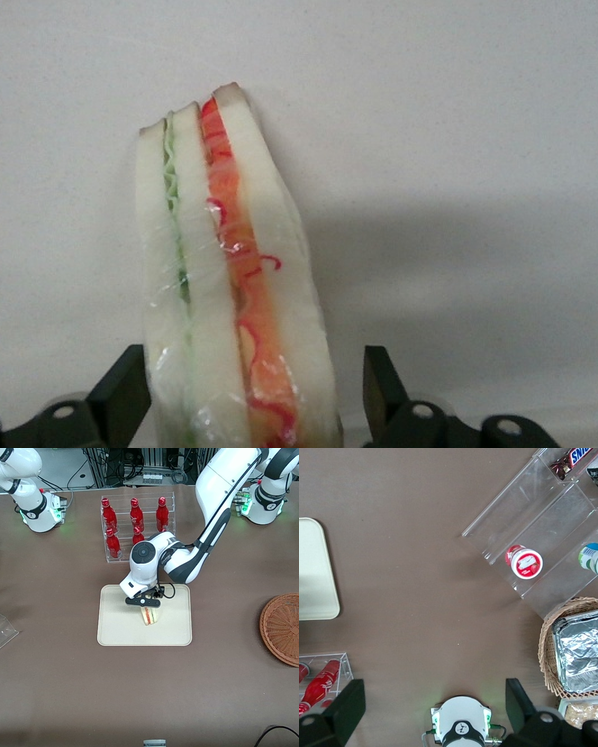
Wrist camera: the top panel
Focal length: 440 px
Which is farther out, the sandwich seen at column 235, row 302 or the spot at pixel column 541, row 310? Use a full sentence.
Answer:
Of the sandwich seen at column 235, row 302 and the spot at pixel column 541, row 310, the more remote from the camera is the spot at pixel column 541, row 310.
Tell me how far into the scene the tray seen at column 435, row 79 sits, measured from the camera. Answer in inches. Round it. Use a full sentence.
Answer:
The z-distance from the camera to the tray seen at column 435, row 79 is 7 inches.
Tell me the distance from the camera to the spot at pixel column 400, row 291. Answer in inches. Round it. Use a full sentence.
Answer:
The estimated depth of the spot at pixel column 400, row 291 from the camera is 8 inches.
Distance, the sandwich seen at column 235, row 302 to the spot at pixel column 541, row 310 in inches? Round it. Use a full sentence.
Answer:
The sandwich seen at column 235, row 302 and the spot at pixel column 541, row 310 are 6 inches apart.
